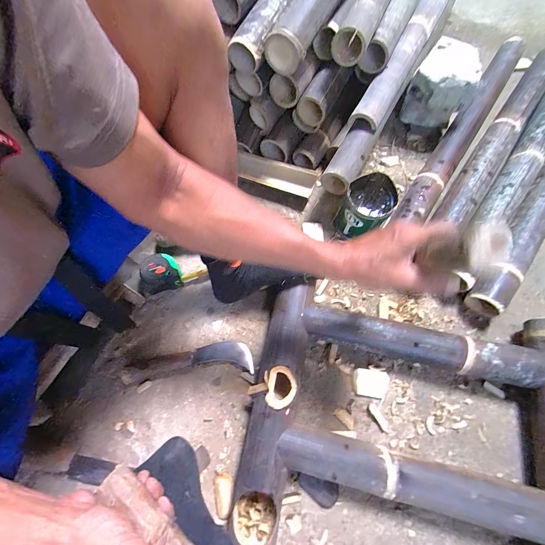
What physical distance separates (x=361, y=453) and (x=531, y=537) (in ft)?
0.767

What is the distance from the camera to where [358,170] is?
564mm

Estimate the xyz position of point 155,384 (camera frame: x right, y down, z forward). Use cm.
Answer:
(-22.2, 21.2, 52.9)

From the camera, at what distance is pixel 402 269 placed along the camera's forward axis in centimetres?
31.4

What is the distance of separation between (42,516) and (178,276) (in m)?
0.382

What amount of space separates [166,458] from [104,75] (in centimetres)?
49.8

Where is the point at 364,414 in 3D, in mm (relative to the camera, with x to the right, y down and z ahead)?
(163, 253, 495)

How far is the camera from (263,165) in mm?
672

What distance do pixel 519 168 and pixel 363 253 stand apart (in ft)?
1.701

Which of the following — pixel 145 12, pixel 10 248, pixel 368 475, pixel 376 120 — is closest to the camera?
pixel 10 248

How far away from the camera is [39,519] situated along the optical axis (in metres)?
0.247

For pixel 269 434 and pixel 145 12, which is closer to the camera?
pixel 145 12

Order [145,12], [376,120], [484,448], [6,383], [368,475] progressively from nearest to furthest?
[145,12]
[6,383]
[368,475]
[484,448]
[376,120]

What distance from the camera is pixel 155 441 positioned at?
0.497m

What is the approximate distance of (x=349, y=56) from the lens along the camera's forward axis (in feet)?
1.708

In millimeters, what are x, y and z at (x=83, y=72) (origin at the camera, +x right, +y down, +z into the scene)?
(-118, -125, 174)

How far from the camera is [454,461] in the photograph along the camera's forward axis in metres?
0.457

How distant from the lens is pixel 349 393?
0.508m

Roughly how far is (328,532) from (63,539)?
1.221 ft

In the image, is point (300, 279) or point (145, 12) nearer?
point (145, 12)

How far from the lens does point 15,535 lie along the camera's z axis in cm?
23.5

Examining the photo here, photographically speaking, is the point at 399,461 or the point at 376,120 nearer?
the point at 399,461

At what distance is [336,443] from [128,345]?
422 millimetres
